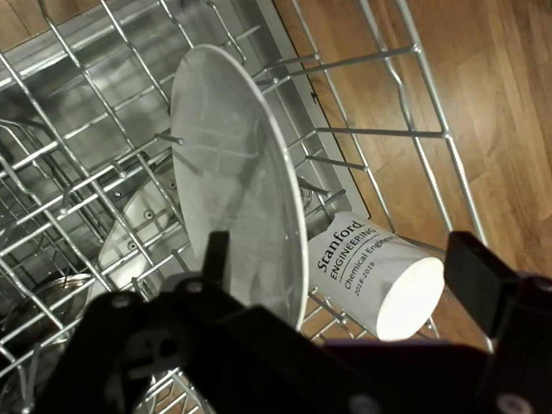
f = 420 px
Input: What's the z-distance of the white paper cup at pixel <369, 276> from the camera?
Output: 33.2cm
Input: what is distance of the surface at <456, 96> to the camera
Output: 118.7cm
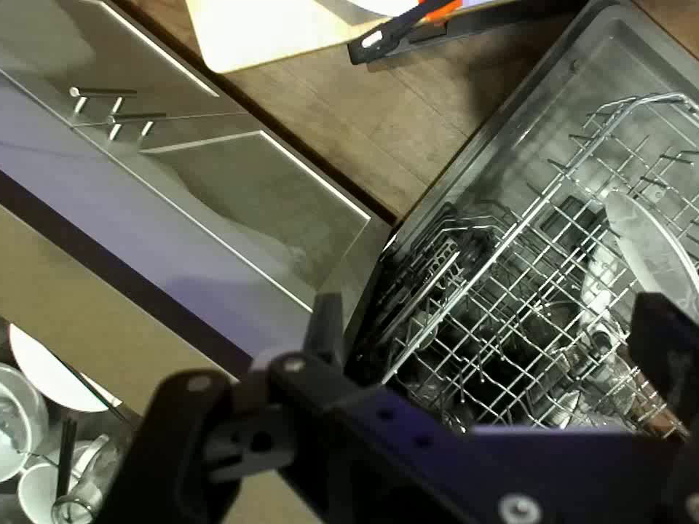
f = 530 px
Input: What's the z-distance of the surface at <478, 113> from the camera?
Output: 125.7cm
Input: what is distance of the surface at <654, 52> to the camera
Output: 92.7cm
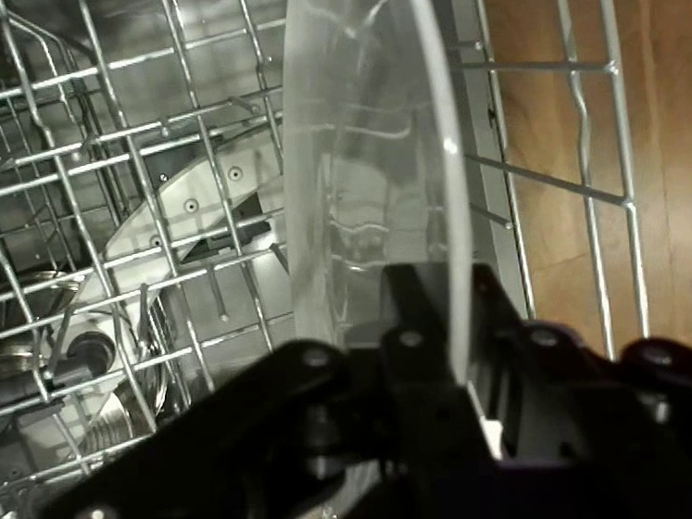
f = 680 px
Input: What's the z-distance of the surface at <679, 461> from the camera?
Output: 9.1cm
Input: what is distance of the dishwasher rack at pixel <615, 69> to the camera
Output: 28.0cm
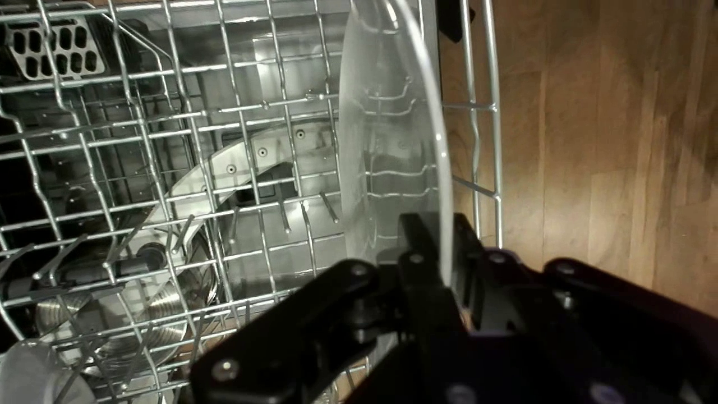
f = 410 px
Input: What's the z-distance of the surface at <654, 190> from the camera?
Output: 120.6cm
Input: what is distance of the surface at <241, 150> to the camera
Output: 40.2cm
